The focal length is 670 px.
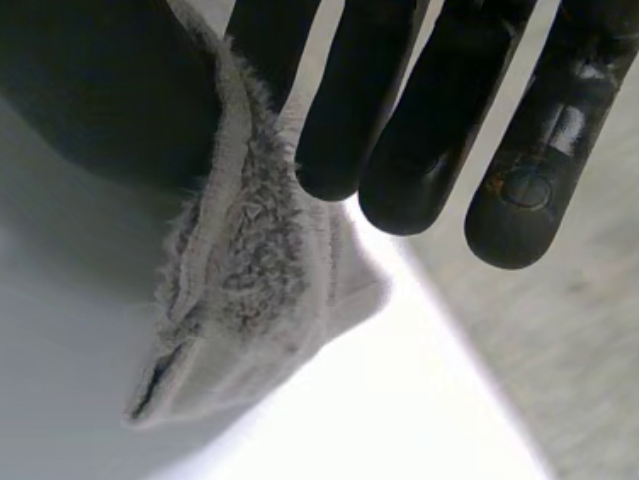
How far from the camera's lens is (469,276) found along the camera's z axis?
23.16 inches

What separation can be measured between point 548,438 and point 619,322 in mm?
119

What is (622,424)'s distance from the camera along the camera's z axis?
56.1cm

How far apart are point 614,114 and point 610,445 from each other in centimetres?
27.5

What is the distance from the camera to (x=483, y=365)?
594 millimetres

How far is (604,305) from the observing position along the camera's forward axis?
1.821ft

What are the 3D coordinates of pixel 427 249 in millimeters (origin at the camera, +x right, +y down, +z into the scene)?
(96, 9, 598)

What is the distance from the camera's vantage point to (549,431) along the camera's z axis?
22.93 inches

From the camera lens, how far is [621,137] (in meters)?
0.535

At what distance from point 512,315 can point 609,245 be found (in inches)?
3.84

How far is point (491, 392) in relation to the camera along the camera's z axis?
1.952 ft

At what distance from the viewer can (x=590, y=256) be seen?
55.4 cm

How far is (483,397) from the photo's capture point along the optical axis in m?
0.585

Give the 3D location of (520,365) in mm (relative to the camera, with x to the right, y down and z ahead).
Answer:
(175, 109, 583)

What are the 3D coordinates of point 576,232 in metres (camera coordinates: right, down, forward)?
(0.212, -0.006, 0.555)
